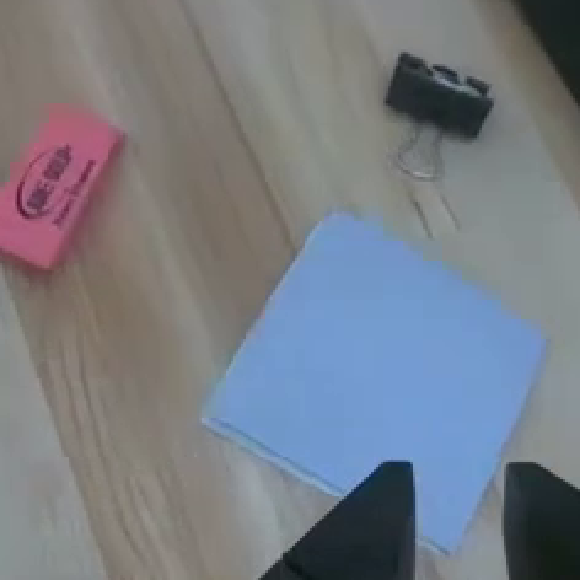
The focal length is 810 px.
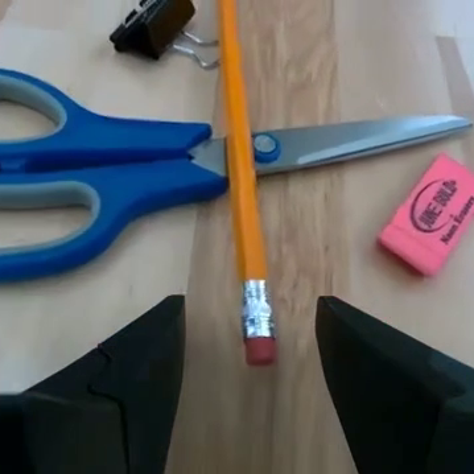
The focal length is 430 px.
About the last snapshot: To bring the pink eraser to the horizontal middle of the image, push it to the left.
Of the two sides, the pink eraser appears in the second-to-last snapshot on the left.
